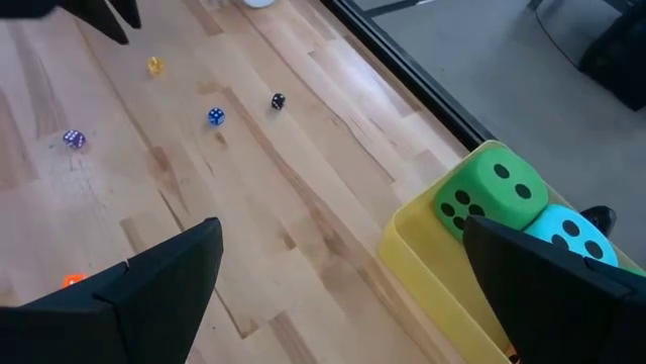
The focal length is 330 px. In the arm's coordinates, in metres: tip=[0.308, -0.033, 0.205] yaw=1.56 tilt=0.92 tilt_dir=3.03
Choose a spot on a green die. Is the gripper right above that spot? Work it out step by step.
Green die: at (497, 190)
Going straight down, the gripper lands at: (300, 328)
Error right in the image ≈ 0.177 m
Error up in the image ≈ 0.115 m
Image right, in the arm's axes = (cos(yaw), sin(yaw)) = (cos(1.56), sin(1.56)) = (0.011, 1.000)
Image up, in the arm's axes = (-sin(yaw), cos(yaw)) = (-1.000, 0.011)
Move = error right × image right + error up × image up = 0.177 × (0.011, 1.000) + 0.115 × (-1.000, 0.011) = (-0.113, 0.178) m
Goal = tip + move = (0.308, -0.033) + (-0.113, 0.178) = (0.195, 0.145) m
Distance to move = √((-0.113)² + 0.178²) = 0.211 m
Lined up (within 0.02 m)? 0.211 ≥ 0.02, so no
